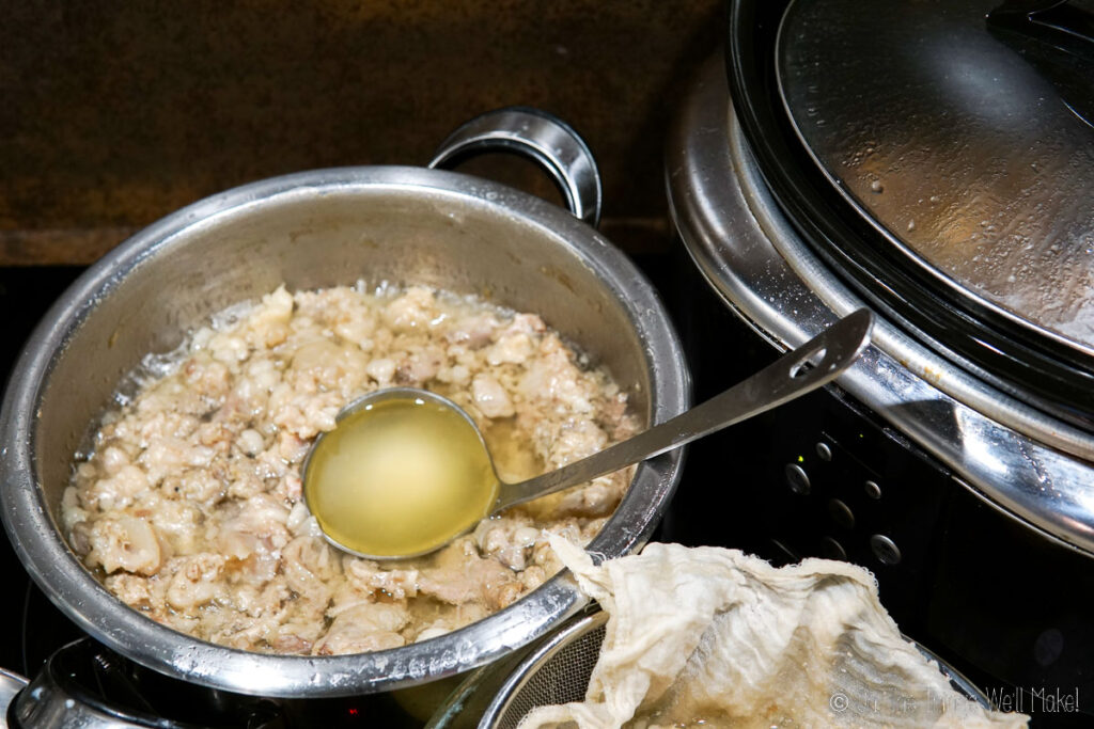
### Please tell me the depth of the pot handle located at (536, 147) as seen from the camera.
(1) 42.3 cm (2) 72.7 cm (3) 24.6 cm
2

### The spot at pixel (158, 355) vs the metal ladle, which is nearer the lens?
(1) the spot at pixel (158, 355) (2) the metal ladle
2

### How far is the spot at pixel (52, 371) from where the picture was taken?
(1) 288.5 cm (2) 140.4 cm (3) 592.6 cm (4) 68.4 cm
4

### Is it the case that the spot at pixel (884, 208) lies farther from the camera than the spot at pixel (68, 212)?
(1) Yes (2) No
2

